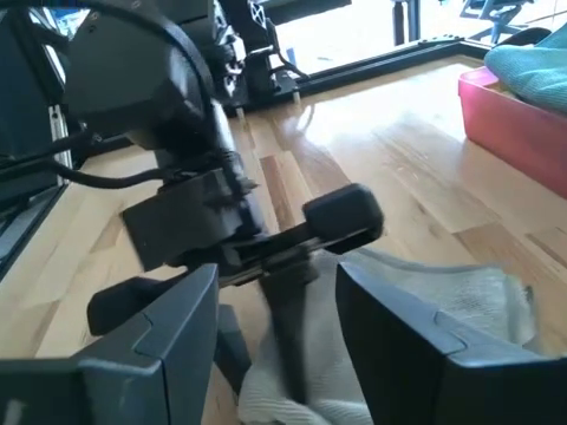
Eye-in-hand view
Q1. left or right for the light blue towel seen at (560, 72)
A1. Right

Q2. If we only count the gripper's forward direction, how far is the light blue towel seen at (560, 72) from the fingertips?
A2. 25.4 centimetres

